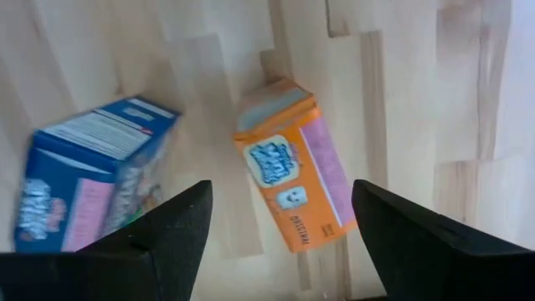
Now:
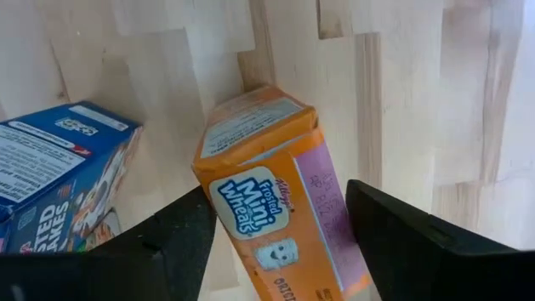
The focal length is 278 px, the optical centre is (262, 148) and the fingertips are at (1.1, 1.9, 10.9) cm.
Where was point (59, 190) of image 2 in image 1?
[138, 156]
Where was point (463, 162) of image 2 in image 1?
[460, 143]
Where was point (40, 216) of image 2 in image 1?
[127, 173]
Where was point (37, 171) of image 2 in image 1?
[124, 143]
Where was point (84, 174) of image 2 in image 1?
[150, 148]
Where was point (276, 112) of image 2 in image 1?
[289, 98]
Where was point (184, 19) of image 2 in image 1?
[215, 25]
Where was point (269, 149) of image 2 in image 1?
[283, 122]
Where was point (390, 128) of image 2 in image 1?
[393, 112]
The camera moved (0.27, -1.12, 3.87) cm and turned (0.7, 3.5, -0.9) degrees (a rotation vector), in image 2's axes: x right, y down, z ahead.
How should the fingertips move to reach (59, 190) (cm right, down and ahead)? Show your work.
Same point in image 1: (138, 156)
Lens distortion: small
Corrected for the turn = (138, 156) rotated by (-0.7, -3.5, 0.9) degrees = (117, 158)
Parallax in x = 117 - 59 = 58 px
Pixels from centre = 117 - 262 = -145 px
Depth = (focal length × move right - pixels from centre × move ahead) / parallax = (278 × 0.27 - (-145) × 3.87) / 58 = (75.06 - (-561.15)) / 58 = 636.21 / 58 = 11.0 cm
Right of the camera = (x - centre x) × depth / focal length = (59 - 262) × 11.0 / 278 = -8.0 cm
Down from the camera = (y - centre y) × depth / focal length = (190 - 148) × 11.0 / 278 = 1.7 cm
Offset = (right, down, depth) - fingertips = (-8.0, 1.7, 11.0) - (1.1, 1.9, 10.9) = (-9.1, -0.2, 0.1) cm
Would the fingertips close on that exact spot? no
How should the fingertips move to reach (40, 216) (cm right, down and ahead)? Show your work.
Same point in image 1: (127, 173)
Lens distortion: small
Corrected for the turn = (127, 173) rotated by (-0.7, -3.5, 0.9) degrees = (105, 175)
Parallax in x = 105 - 40 = 65 px
Pixels from centre = 105 - 262 = -157 px
Depth = (focal length × move right - pixels from centre × move ahead) / parallax = (278 × 0.27 - (-157) × 3.87) / 65 = (75.06 - (-607.59)) / 65 = 682.65 / 65 = 10.5 cm
Right of the camera = (x - centre x) × depth / focal length = (40 - 262) × 10.5 / 278 = -8.4 cm
Down from the camera = (y - centre y) × depth / focal length = (216 - 148) × 10.5 / 278 = 2.6 cm
Offset = (right, down, depth) - fingertips = (-8.4, 2.6, 10.5) - (1.1, 1.9, 10.9) = (-9.5, 0.7, -0.4) cm
Would the fingertips close on that exact spot? no
